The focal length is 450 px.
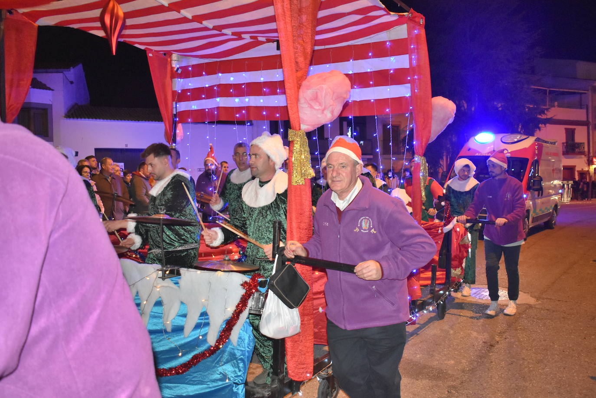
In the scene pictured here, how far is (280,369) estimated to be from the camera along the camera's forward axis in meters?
3.60

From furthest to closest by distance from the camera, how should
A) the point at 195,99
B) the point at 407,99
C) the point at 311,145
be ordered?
the point at 311,145, the point at 195,99, the point at 407,99

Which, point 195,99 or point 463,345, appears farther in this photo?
point 195,99

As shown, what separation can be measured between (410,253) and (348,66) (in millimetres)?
4781

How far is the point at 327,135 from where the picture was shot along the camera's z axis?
1182 inches

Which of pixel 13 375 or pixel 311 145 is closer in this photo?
pixel 13 375

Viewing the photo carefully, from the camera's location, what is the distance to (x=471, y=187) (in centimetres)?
888

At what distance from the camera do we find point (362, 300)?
3.16 meters

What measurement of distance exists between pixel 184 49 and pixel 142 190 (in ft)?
12.1

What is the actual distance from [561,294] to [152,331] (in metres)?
6.99

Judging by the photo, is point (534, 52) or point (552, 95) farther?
point (552, 95)

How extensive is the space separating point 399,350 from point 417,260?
2.28 ft

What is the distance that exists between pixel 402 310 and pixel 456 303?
199 inches

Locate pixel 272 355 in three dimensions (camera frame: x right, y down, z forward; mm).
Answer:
(-222, 1345, 3883)

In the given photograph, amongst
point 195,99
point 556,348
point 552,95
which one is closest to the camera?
point 556,348

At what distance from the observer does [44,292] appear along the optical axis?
74 cm

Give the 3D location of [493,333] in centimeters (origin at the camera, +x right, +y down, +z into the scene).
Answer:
(266, 182, 614)

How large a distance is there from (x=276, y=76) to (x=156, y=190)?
12.5ft

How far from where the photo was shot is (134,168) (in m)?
26.6

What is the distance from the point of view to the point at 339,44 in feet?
23.4

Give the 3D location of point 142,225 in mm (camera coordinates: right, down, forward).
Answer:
(-1690, 286, 4918)

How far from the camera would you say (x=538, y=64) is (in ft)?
151

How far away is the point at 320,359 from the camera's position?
158 inches
